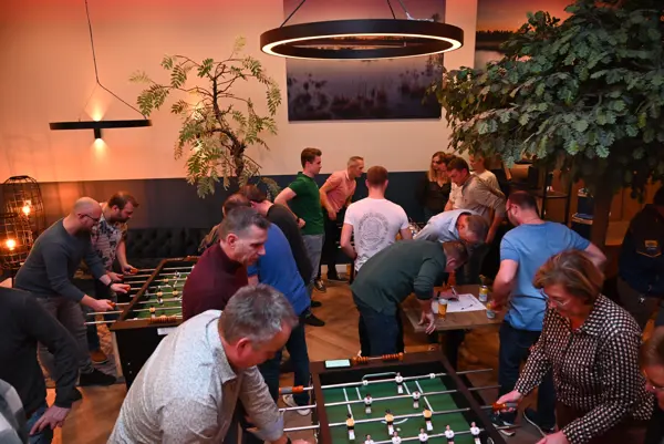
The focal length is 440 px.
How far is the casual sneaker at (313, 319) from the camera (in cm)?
478.5
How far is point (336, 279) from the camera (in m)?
5.931
